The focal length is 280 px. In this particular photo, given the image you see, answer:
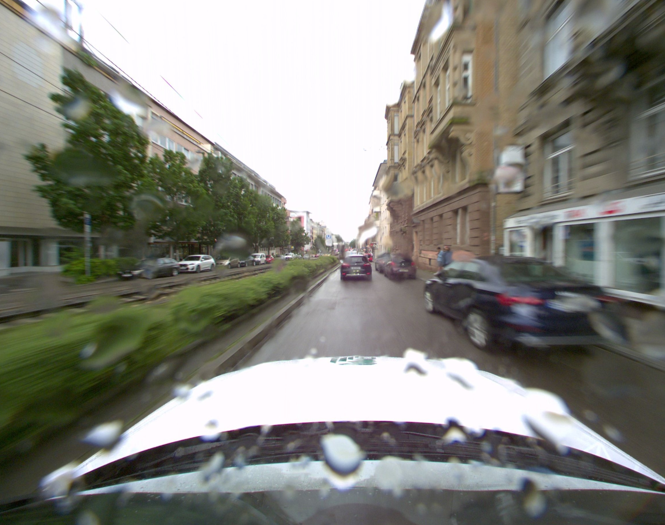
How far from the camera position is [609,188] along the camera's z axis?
5.82 meters

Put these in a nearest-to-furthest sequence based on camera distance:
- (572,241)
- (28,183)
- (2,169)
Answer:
(572,241)
(2,169)
(28,183)

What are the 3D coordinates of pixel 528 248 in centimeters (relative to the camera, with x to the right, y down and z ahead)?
(610, -44, 828)

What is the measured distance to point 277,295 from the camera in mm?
8605

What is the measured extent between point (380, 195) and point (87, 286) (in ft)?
153

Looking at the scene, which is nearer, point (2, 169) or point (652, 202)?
point (652, 202)

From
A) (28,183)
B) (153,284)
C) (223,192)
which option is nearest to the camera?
(153,284)

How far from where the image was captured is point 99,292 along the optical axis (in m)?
13.6

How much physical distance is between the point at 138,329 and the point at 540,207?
1015 centimetres

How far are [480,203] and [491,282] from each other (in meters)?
9.48

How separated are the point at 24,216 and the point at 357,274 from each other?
832 inches

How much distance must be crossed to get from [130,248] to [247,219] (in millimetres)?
14331

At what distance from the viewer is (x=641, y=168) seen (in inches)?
217

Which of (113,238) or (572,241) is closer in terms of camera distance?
(572,241)

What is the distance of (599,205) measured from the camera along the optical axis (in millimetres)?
5653

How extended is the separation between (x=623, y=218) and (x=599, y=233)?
589 millimetres

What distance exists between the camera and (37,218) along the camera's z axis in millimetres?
19323

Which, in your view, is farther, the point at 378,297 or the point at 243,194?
the point at 243,194

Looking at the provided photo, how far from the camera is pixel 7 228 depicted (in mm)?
18182

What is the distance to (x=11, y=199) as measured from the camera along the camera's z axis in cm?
1788

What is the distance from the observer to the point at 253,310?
6.24 metres

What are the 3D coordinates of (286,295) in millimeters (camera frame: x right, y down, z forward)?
(-1412, 1032, 9034)

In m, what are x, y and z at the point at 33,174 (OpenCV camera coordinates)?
(-19.06, -5.57, 18.95)
